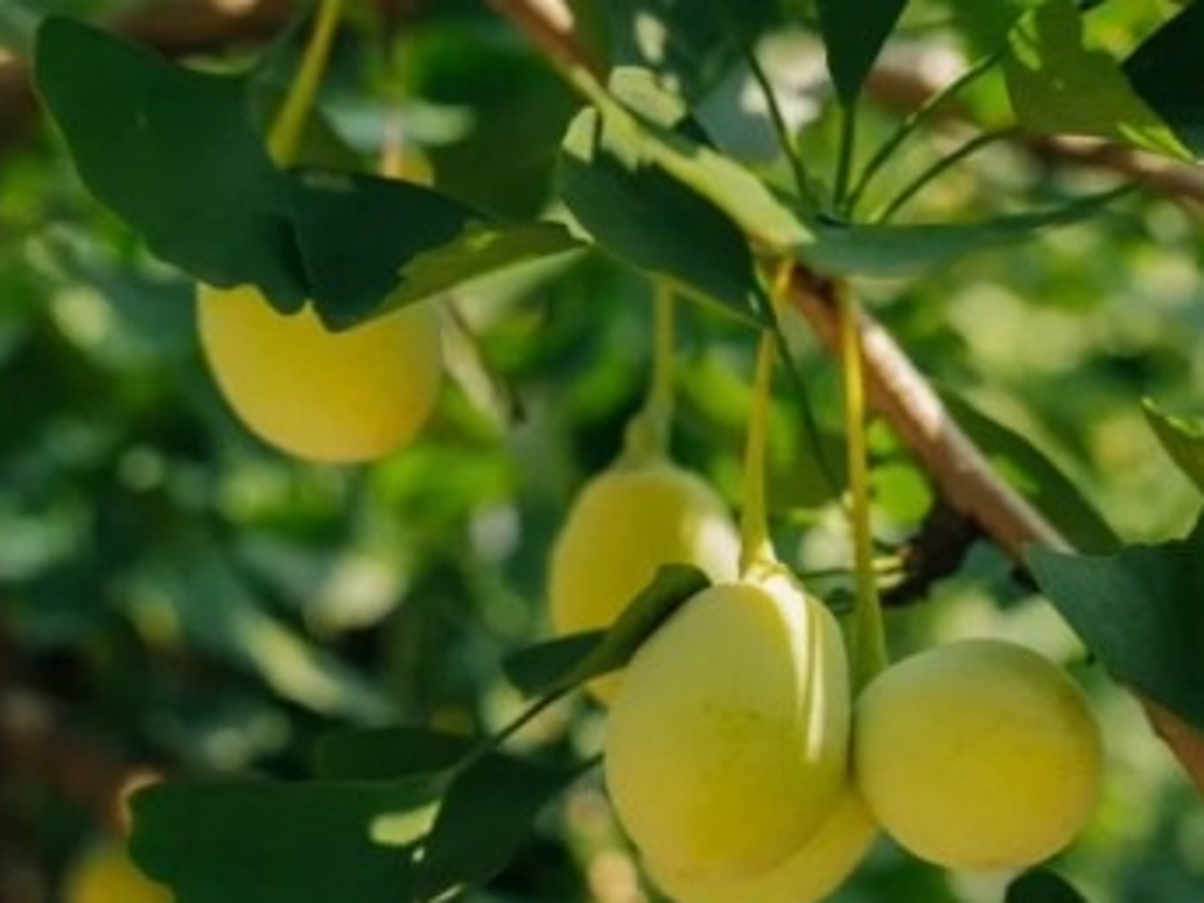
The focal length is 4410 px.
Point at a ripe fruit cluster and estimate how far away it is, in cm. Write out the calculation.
Pixel: (796, 726)
Edges: (551, 607), (1062, 845)
Span in pixels = √((1062 − 551)² + (845 − 607)²) = 564 px
Actual span ≈ 5.1 cm
Distance = focal length × actual span / span in pixels = 4410 × 5.1 / 564 = 39.9 cm
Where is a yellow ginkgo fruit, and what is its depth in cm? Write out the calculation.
Pixel: (323, 376)
Edges: (201, 344), (435, 400)
Span in pixels = √((435 − 201)² + (400 − 344)²) = 241 px
Actual span ≈ 2.4 cm
Distance = focal length × actual span / span in pixels = 4410 × 2.4 / 241 = 43.9 cm
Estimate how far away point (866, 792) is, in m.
0.402
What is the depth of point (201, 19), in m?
0.545
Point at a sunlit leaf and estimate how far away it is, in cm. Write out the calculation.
Pixel: (246, 194)
Edges: (36, 75), (561, 250)
Span in pixels = √((561 − 36)² + (250 − 75)²) = 553 px
Actual span ≈ 5.0 cm
Distance = focal length × actual span / span in pixels = 4410 × 5.0 / 553 = 39.9 cm
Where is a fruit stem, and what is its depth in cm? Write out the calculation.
Pixel: (859, 498)
Edges: (845, 281), (866, 684)
Span in pixels = √((866 − 845)² + (684 − 281)²) = 404 px
Actual span ≈ 3.8 cm
Distance = focal length × actual span / span in pixels = 4410 × 3.8 / 404 = 41.5 cm
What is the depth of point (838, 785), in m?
0.400
